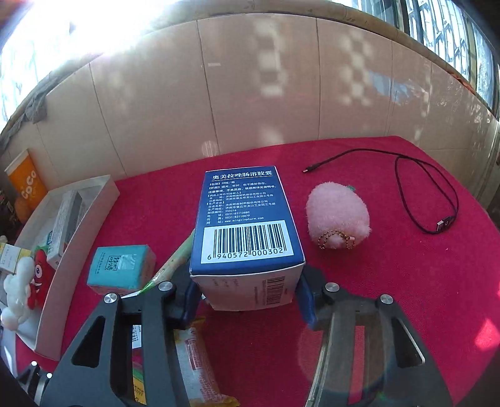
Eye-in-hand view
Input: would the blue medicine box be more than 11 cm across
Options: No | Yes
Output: No
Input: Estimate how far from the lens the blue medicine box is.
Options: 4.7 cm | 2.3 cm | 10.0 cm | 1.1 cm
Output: 10.0 cm
